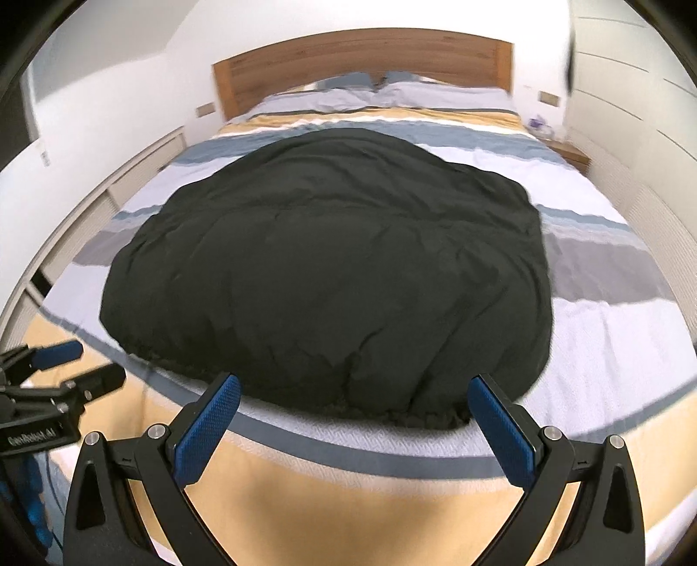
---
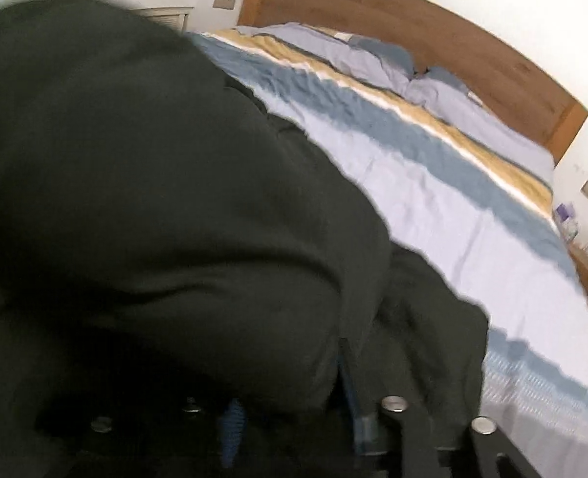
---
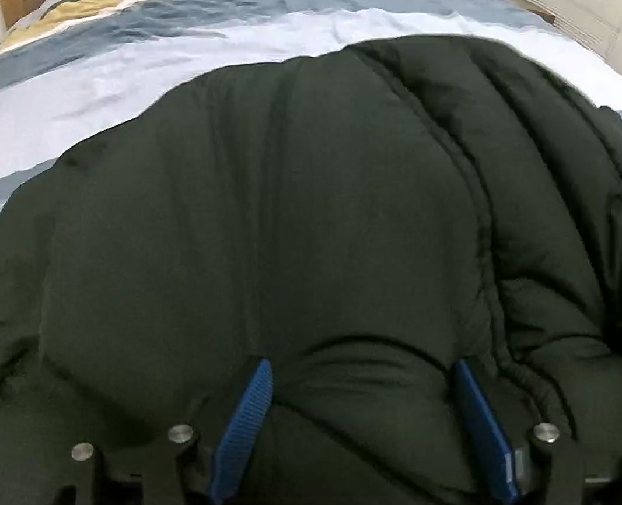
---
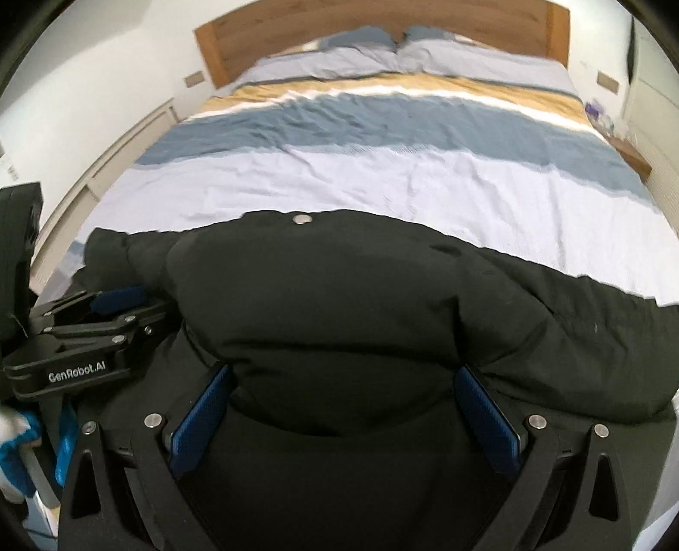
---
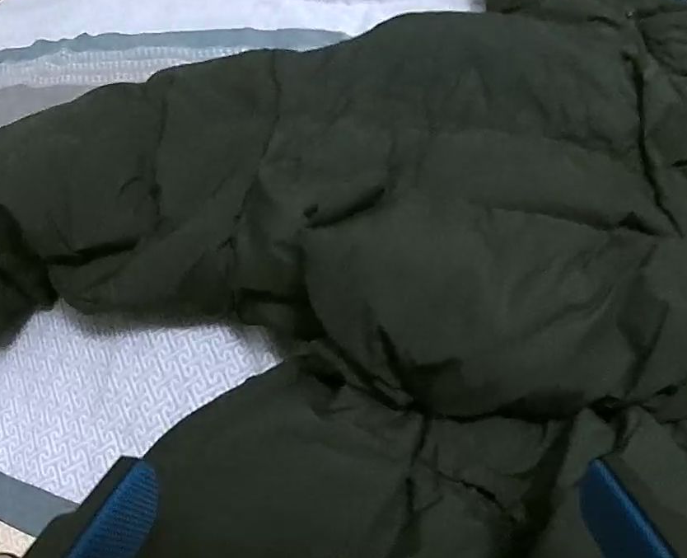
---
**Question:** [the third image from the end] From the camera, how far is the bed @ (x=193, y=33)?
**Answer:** 17.6 inches

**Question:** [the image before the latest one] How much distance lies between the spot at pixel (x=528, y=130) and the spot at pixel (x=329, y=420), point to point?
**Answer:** 23.9 inches

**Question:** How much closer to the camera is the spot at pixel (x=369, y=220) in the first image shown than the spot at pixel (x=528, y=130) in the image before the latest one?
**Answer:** 7.3 inches

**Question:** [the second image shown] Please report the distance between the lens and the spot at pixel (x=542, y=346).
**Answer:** 11.6 inches

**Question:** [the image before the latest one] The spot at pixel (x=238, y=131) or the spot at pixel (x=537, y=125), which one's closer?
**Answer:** The spot at pixel (x=537, y=125)

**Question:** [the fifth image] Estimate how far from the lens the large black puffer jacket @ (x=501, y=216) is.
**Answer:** 7.0 inches

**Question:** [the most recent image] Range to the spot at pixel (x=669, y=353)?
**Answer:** 5.7 inches

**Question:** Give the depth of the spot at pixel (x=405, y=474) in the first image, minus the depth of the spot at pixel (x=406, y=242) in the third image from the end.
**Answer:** 2.6 inches

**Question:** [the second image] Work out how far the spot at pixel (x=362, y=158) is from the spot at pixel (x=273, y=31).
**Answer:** 38.6 inches

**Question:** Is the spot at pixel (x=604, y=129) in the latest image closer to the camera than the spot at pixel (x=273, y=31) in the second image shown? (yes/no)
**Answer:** Yes

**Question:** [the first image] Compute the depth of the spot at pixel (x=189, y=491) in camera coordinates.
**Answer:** 6.6 inches

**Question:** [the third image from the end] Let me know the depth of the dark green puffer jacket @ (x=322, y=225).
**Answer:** 4.7 inches

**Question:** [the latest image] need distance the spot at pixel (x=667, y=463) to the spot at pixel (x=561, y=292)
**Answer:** 2.6 inches

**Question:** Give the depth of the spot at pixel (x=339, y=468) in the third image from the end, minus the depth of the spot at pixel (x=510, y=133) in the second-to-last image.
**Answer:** -11.4 inches

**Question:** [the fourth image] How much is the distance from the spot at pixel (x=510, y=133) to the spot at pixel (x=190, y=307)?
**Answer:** 22.0 inches

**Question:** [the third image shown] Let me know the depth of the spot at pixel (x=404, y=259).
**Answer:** 4.5 inches

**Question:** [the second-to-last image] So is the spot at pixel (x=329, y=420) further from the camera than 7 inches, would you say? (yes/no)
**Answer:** No

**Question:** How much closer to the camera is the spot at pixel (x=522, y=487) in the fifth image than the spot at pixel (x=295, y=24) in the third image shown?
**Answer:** 12.7 inches

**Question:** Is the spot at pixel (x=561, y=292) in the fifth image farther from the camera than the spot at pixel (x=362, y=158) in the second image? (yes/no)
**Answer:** No

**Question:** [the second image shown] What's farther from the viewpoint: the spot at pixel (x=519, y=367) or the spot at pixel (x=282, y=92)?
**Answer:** The spot at pixel (x=282, y=92)

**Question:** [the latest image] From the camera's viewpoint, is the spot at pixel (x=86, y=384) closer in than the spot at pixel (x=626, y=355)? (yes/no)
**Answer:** No

